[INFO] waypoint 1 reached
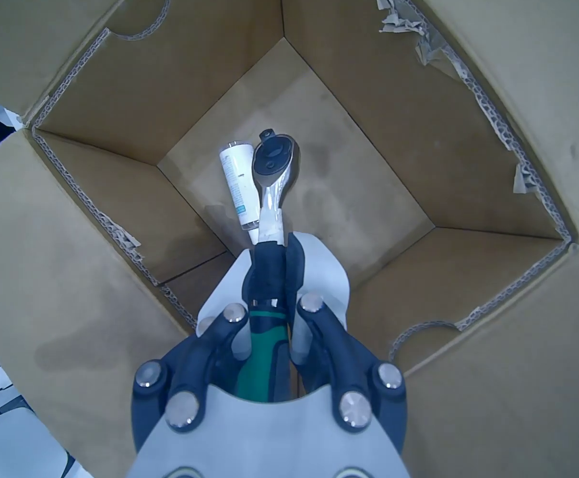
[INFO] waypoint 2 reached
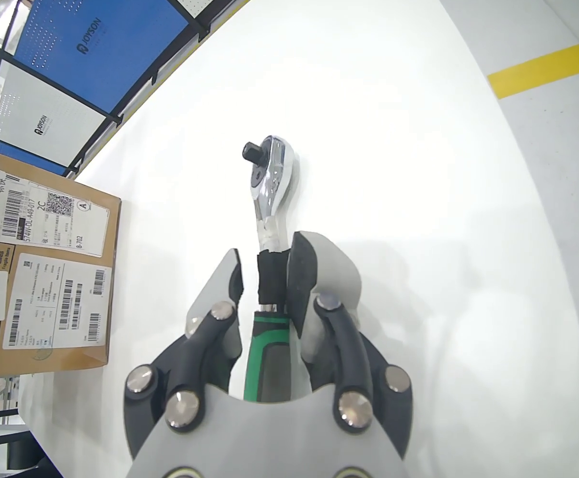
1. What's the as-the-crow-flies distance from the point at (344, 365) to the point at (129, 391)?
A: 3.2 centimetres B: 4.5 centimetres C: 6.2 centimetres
C
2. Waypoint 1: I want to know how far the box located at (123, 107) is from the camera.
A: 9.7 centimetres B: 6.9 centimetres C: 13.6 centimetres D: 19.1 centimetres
D
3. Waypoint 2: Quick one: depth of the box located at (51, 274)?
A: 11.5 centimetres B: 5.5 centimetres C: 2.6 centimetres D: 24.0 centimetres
D
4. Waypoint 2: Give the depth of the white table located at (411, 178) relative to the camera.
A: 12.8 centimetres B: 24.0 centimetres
A
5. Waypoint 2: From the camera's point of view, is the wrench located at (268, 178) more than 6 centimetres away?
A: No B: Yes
B
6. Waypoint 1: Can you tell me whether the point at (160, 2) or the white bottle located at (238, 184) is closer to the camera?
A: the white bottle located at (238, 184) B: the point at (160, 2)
B
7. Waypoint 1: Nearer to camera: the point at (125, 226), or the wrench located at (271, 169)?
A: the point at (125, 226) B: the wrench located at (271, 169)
B
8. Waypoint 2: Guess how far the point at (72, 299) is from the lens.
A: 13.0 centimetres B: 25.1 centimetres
B
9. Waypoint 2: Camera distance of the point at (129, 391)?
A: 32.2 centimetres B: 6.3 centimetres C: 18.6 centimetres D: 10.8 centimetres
B
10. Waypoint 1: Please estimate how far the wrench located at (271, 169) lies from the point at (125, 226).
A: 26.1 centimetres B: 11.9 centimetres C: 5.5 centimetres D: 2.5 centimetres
B
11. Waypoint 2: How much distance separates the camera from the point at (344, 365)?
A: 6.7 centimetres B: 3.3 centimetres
A
